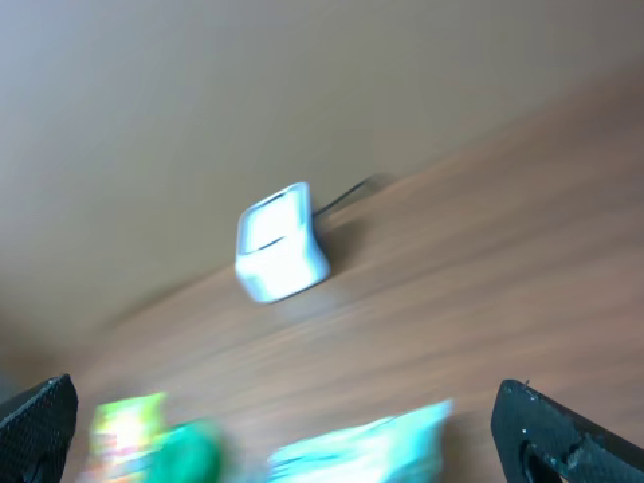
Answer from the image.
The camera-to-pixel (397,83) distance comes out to 556 mm.
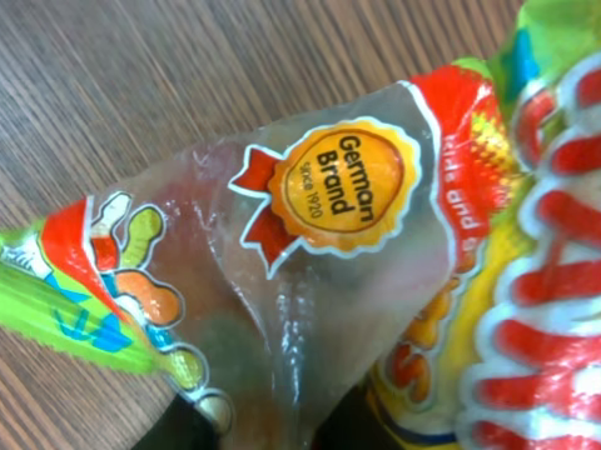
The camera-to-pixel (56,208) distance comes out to 106 mm.
